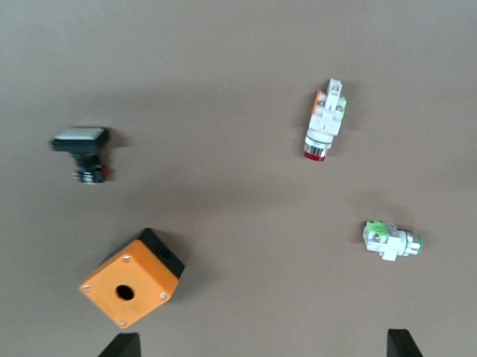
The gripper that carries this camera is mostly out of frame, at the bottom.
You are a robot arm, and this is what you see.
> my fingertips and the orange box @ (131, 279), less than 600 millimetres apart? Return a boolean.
true
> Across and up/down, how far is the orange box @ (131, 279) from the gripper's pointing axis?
left by 166 millimetres; down by 68 millimetres
